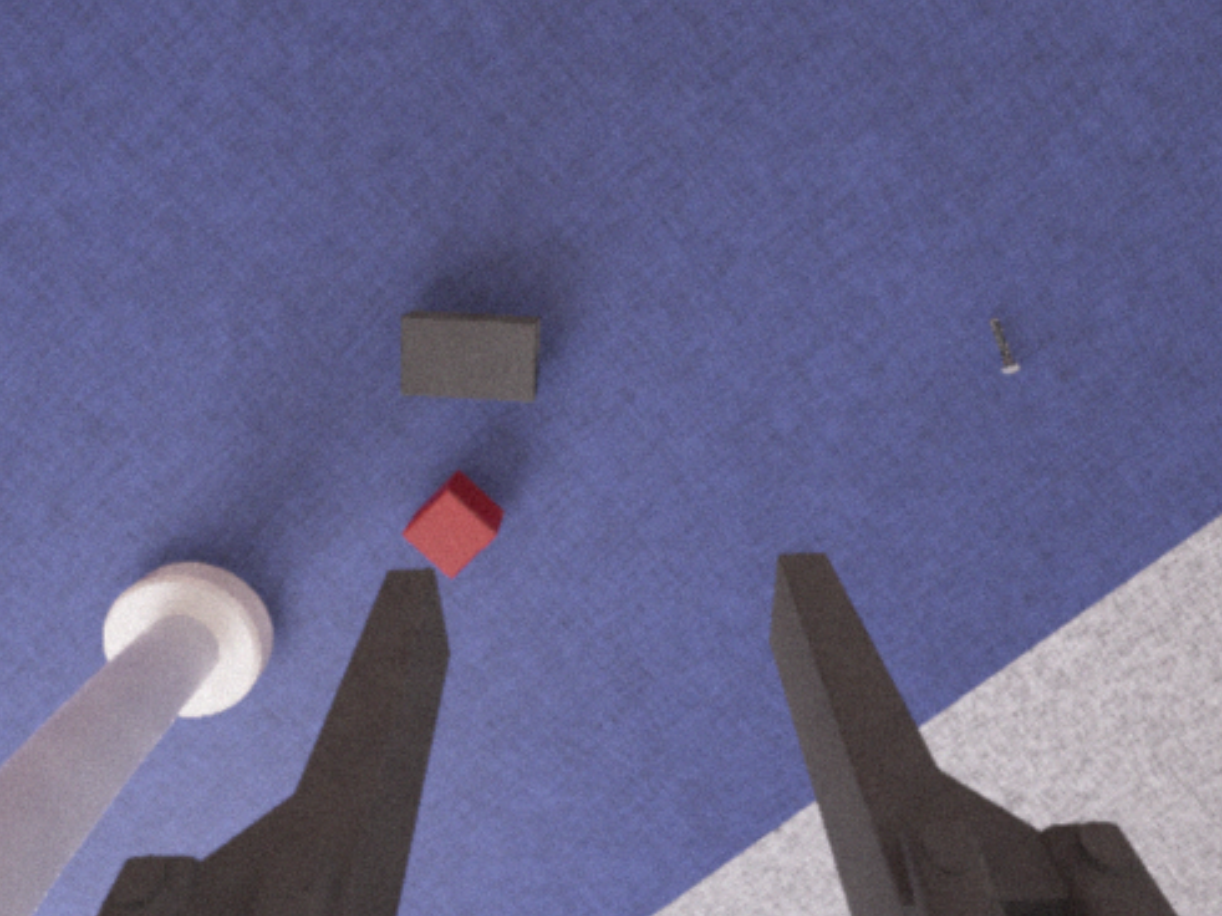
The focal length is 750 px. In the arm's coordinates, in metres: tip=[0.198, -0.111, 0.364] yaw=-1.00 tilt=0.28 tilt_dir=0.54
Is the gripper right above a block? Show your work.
Block: at (469, 354)
Spot straight below the gripper: (592, 348)
Gap right in the image ≈ -0.062 m
Gap up in the image ≈ 0.004 m
Image right, in the arm's axes = (cos(yaw), sin(yaw)) = (cos(-1.00), sin(-1.00)) = (0.540, -0.841)
Image up, in the arm's axes = (-sin(yaw), cos(yaw)) = (0.841, 0.540)
Move = gap right × image right + gap up × image up = -0.062 × (0.540, -0.841) + 0.004 × (0.841, 0.540) = (-0.030, 0.054) m
New position = tip + move = (0.198, -0.111) + (-0.030, 0.054) = (0.168, -0.057) m
Length of the move = √((-0.030)² + 0.054²) = 0.062 m
Lined up (within 0.02 m)? 0.062 ≥ 0.02, so no
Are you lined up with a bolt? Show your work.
Bolt: at (1004, 347)
Spot straight below the gripper: (592, 348)
Gap right in the image ≈ 0.223 m
Gap up in the image ≈ -0.009 m
Image right, in the arm's axes = (cos(yaw), sin(yaw)) = (cos(-1.00), sin(-1.00)) = (0.540, -0.841)
Image up, in the arm's axes = (-sin(yaw), cos(yaw)) = (0.841, 0.540)
Move = gap right × image right + gap up × image up = 0.223 × (0.540, -0.841) + (-0.009) × (0.841, 0.540) = (0.113, -0.192) m
New position = tip + move = (0.198, -0.111) + (0.113, -0.192) = (0.311, -0.303) m
Length of the move = √(0.113² + (-0.192)²) = 0.223 m
Lined up (within 0.02 m)? 0.223 ≥ 0.02, so no
